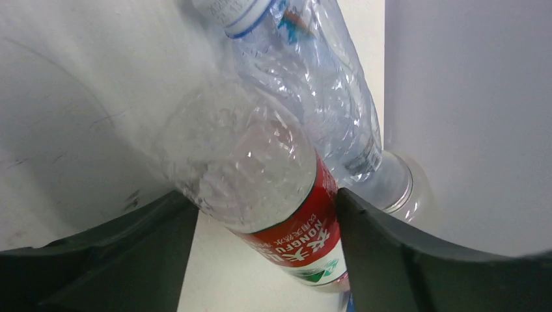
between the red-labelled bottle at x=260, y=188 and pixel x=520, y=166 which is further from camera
Pixel x=520, y=166.
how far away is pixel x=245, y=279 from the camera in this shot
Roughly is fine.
Around 0.21 m.
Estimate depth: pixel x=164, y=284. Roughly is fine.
Around 0.11 m.
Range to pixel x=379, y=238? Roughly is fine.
Around 0.09 m.
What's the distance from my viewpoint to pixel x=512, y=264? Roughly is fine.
Around 0.04 m.
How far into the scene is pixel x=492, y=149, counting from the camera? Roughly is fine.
Around 0.23 m.
